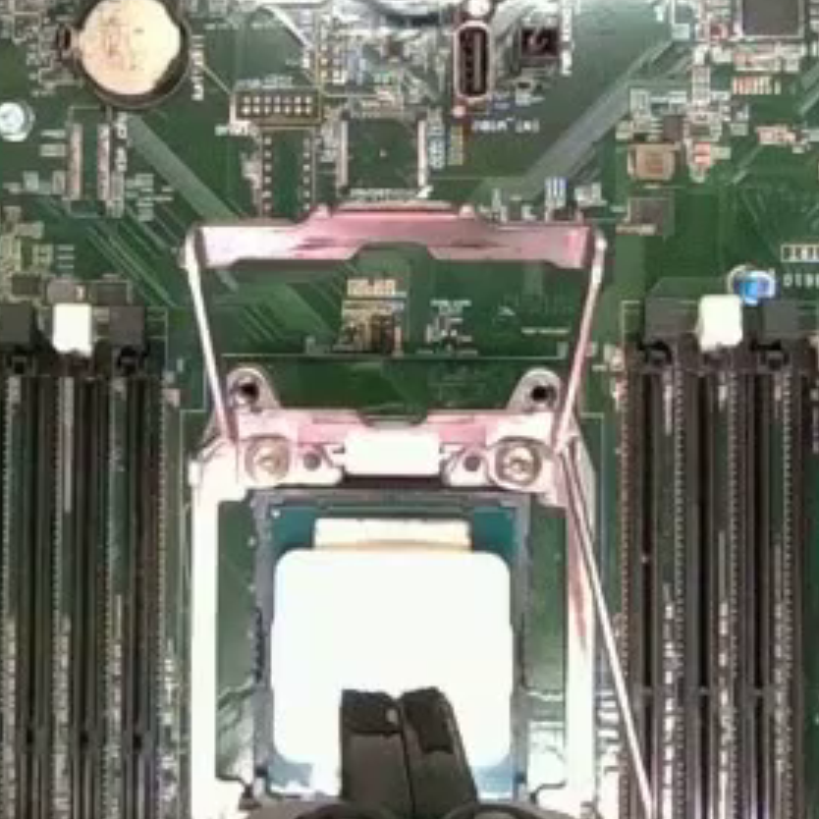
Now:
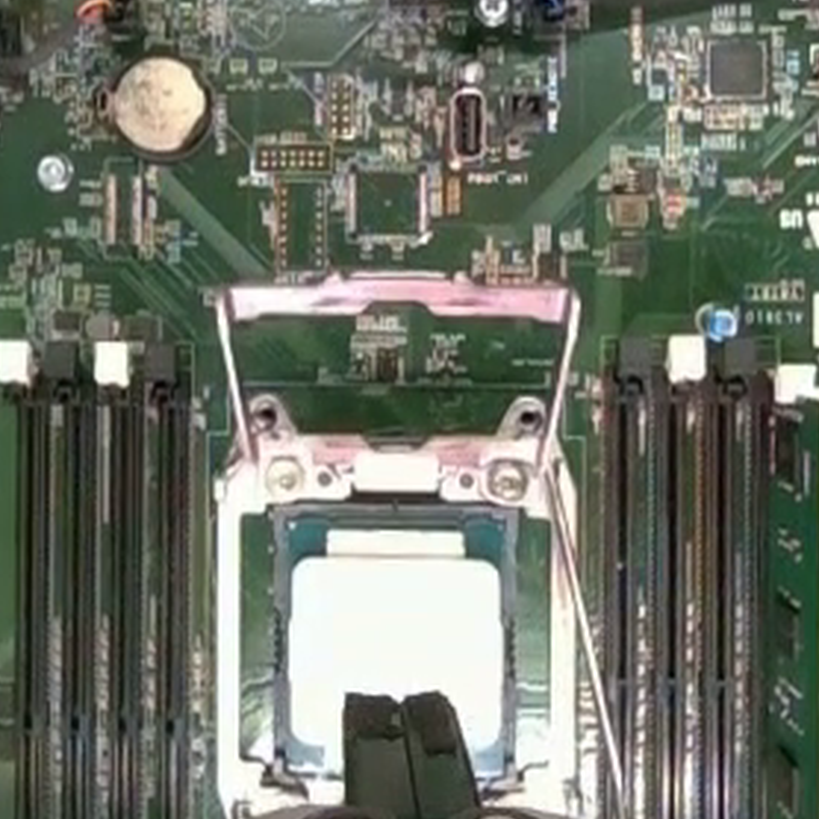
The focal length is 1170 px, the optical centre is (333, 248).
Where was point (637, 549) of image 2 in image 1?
[664, 540]
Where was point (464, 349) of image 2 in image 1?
[468, 316]
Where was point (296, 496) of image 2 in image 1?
[279, 480]
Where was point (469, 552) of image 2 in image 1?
[475, 544]
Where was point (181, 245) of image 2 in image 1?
[153, 202]
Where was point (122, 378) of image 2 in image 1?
[84, 345]
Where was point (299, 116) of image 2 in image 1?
[285, 57]
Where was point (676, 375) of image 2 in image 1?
[707, 341]
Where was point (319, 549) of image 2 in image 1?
[306, 541]
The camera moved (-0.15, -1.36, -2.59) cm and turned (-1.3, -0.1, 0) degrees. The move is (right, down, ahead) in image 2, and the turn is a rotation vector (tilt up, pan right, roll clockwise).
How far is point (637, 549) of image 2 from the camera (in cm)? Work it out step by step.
In image 1: (664, 540)
Lens distortion: small
Corrected for the turn = (664, 540) rotated by (1.3, 0.1, 0) degrees = (664, 512)
Shift in y = 512 - 549 = -37 px
Pixels from centre = 512 - 248 = 264 px
Depth = (focal length * move down - pixels from centre * move ahead) / shift = (1170 * (-1.36) - 264 * (-2.59)) / (-37) = (-1591.2 - (-683.76)) / (-37) = -907.44 / (-37) = 24.5 cm
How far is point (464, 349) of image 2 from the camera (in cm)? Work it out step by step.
In image 1: (468, 316)
Lens distortion: small
Corrected for the turn = (468, 316) rotated by (1.3, 0.1, 0) degrees = (470, 289)
Shift in y = 289 - 349 = -60 px
Pixels from centre = 289 - 248 = 41 px
Depth = (focal length * move down - pixels from centre * move ahead) / shift = (1170 * (-1.36) - 41 * (-2.59)) / (-60) = (-1591.2 - (-106.19)) / (-60) = -1485.01 / (-60) = 24.8 cm
